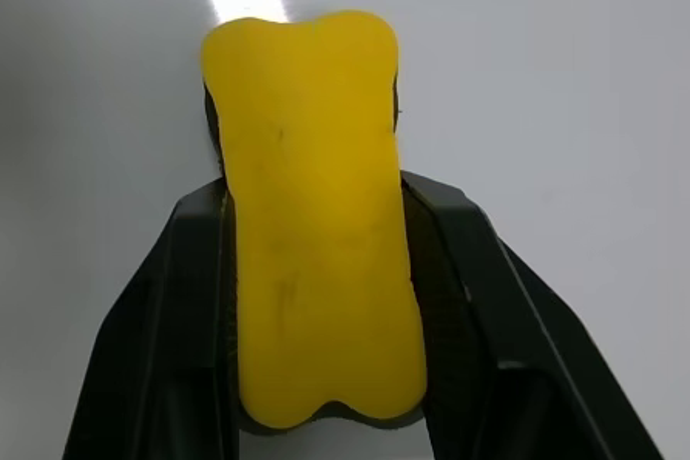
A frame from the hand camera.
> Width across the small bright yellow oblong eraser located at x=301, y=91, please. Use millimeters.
24 mm.
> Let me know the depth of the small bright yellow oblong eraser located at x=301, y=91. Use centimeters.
9.5 cm.
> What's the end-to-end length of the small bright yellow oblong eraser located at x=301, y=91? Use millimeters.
57 mm.
